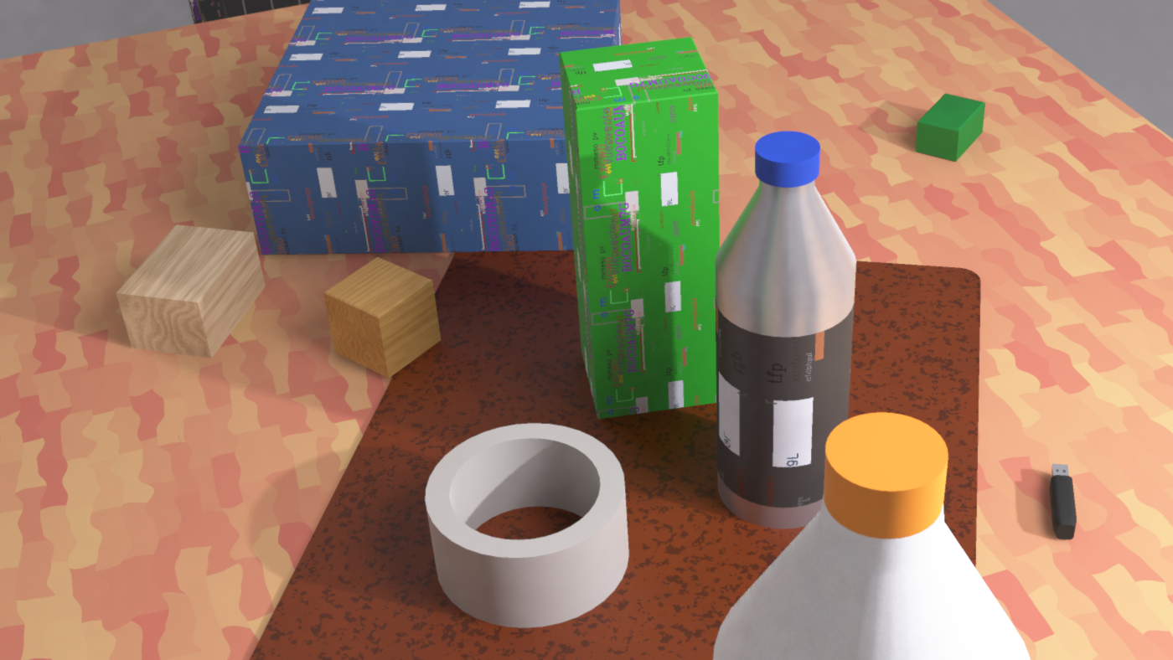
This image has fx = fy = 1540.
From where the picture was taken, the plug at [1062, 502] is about 796 millimeters away.
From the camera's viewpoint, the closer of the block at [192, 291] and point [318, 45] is the block at [192, 291].
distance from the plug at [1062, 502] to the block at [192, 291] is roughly 525 millimeters
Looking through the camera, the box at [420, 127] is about 1008 millimeters away.
